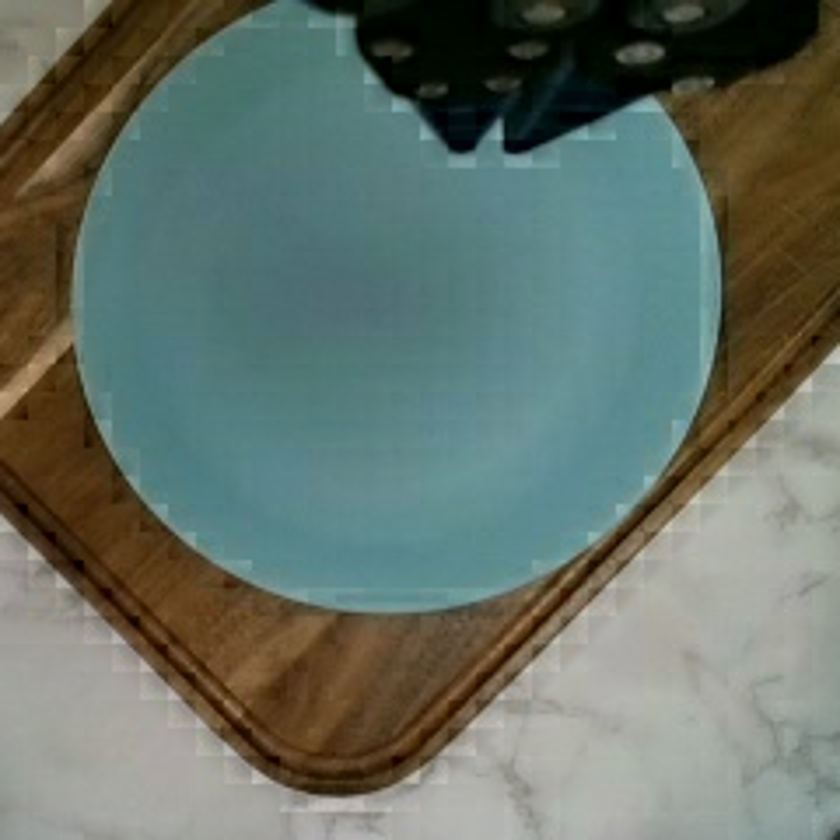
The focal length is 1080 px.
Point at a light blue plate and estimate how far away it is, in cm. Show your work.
Position in the image: (400, 330)
Edges: (81, 239), (694, 413)
Apparent span = √((694 - 81)² + (413 - 239)²) = 637 px
Actual span ≈ 25.3 cm
Depth = focal length × actual span / apparent span = 1080 × 25.3 / 637 = 42.9 cm
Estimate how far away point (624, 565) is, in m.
0.427
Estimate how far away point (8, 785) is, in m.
0.466
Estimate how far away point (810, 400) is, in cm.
43.5
